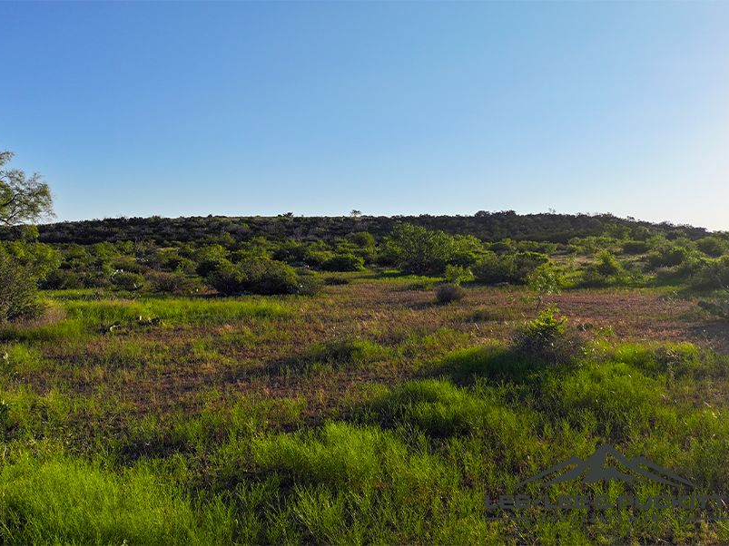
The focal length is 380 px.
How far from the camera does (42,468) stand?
3293mm

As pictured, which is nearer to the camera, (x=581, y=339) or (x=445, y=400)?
(x=445, y=400)

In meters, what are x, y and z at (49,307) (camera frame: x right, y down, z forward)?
(-8.15, 0.89, 10.11)

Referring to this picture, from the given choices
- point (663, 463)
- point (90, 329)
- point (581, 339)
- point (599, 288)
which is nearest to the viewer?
point (663, 463)

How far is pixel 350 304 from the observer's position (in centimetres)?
1325

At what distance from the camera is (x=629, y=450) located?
357cm

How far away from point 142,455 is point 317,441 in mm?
1696

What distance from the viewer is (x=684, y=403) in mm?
4454

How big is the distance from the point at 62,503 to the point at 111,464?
73cm

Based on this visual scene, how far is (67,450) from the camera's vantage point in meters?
3.94

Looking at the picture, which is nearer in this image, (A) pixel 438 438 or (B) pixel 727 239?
(A) pixel 438 438

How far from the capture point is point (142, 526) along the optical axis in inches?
104

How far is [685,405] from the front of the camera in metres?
4.39

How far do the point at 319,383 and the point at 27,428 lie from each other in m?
3.47

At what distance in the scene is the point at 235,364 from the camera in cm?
698

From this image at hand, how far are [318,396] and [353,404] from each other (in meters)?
0.59

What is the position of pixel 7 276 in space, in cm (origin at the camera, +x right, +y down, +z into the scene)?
(-816, 8, 896)

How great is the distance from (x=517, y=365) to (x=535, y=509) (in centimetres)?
327

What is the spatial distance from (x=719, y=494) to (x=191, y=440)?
4817 millimetres

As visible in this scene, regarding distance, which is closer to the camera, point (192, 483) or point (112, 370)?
point (192, 483)

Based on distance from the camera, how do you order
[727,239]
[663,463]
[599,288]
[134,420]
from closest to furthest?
[663,463] < [134,420] < [599,288] < [727,239]

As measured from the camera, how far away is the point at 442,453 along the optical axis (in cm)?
376

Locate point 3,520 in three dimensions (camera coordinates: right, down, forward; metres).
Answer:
(-2.51, 1.73, 2.73)
